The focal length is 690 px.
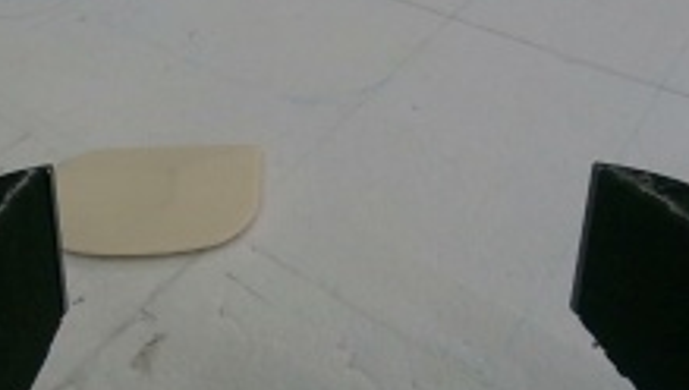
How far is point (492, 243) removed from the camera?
0.17 metres

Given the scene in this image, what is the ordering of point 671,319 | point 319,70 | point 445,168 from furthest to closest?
1. point 319,70
2. point 445,168
3. point 671,319

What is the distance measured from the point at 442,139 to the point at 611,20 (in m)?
0.08

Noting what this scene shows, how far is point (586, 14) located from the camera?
242 millimetres

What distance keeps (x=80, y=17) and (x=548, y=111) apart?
0.17 meters

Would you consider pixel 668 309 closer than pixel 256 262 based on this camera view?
Yes

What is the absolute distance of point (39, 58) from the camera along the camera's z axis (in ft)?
0.76

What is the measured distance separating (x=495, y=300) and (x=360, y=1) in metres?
0.13

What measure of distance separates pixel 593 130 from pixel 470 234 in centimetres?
5.4

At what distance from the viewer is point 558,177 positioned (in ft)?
0.62

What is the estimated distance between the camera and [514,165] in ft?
0.63

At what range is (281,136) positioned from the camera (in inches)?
7.87

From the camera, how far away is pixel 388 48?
0.756ft

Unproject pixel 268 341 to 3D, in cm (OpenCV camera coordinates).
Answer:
(-1.7, 3.3, 15.4)

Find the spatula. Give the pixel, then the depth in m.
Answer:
[165, 199], 0.182 m

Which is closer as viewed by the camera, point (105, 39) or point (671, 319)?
point (671, 319)

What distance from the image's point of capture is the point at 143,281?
164mm

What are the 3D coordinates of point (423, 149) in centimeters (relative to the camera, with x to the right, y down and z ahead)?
(2.1, -1.3, 19.6)
